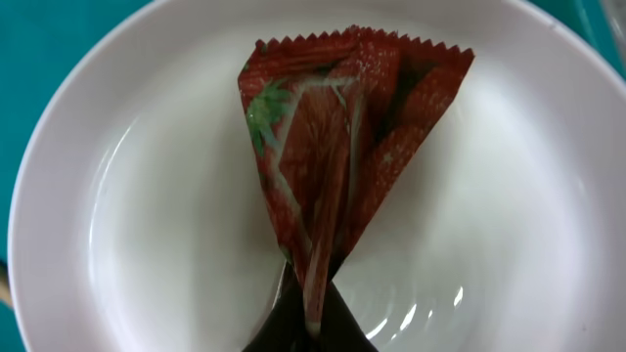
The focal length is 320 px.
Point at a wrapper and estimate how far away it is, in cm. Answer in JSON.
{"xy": [348, 92], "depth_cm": 8.0}
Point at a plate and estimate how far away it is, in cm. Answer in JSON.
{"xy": [481, 272], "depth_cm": 9.6}
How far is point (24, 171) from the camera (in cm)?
9.2
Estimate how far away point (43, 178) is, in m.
0.095
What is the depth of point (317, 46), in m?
0.081
